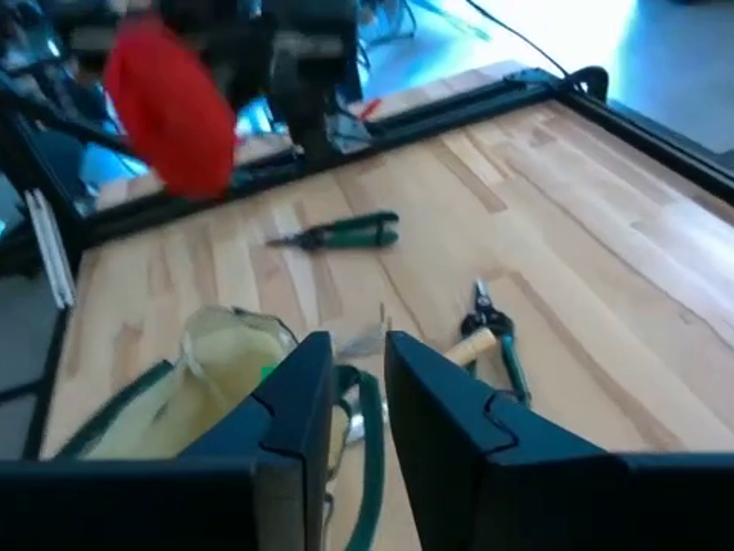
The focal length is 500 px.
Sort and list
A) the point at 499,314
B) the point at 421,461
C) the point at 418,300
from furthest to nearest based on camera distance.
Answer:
1. the point at 418,300
2. the point at 499,314
3. the point at 421,461

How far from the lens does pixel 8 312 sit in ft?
6.332

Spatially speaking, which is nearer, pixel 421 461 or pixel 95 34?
pixel 421 461

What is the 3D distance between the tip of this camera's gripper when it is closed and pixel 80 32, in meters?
0.294

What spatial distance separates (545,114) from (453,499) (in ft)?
2.484

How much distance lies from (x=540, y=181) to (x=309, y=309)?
325mm

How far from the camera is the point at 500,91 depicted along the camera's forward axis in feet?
2.553

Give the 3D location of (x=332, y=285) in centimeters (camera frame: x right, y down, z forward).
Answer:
(-3.9, 1.1, 54.7)

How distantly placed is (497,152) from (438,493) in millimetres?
661

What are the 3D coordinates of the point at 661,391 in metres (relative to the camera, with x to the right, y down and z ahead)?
(0.226, 0.089, 0.405)

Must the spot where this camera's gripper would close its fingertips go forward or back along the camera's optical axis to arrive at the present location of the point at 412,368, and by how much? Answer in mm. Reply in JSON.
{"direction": "back", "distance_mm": 25}

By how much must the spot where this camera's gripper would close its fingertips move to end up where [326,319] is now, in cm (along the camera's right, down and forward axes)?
(-4.3, 2.7, 40.2)

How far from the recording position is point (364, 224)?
598mm

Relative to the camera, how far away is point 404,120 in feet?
2.488

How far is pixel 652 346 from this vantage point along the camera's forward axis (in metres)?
0.435

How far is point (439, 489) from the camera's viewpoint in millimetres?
75

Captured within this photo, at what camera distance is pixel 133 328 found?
0.546 m

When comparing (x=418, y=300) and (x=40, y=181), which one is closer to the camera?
(x=418, y=300)

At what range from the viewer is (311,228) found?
0.617m

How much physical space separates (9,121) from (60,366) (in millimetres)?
294

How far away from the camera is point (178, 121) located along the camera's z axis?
0.222 metres

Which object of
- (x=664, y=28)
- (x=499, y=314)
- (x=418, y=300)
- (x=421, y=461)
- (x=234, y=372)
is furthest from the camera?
(x=664, y=28)

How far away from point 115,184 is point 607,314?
0.739 meters

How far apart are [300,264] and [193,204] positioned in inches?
8.51

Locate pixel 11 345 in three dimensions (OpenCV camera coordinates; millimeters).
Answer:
(-1371, 270, 1787)

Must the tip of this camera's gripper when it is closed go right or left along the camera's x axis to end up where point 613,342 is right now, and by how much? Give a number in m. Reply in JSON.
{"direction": "right", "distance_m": 0.209}

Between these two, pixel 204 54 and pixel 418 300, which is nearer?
pixel 204 54
